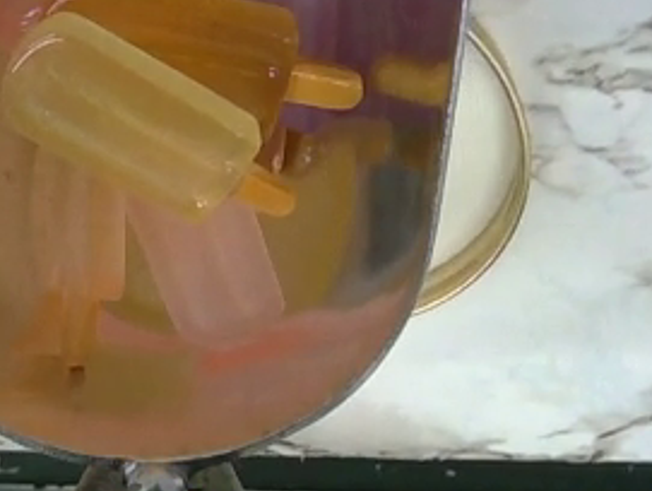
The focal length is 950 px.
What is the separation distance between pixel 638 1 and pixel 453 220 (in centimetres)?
5.8

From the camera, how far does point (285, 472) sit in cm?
28.1

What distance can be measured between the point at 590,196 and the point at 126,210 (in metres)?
0.129

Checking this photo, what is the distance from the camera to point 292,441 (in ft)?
0.892

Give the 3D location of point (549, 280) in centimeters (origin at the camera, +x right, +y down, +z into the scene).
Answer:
(5.2, 0.9, 22.9)

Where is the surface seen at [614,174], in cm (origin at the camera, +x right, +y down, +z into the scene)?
(6.1, -1.4, 21.2)

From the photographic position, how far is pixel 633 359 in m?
0.239

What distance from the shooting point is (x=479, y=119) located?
20.5 centimetres

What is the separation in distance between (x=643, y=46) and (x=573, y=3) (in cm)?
1.7

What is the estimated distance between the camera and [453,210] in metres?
0.219

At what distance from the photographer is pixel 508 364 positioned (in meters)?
0.245

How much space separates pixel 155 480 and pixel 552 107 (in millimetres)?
122

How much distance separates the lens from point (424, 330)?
24.2 centimetres

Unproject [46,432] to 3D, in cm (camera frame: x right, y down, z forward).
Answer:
(-3.3, 2.2, 10.7)

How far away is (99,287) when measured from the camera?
116mm

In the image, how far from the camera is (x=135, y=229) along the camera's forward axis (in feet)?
0.383

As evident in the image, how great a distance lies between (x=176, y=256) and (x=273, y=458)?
172 millimetres

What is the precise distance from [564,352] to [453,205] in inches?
2.03
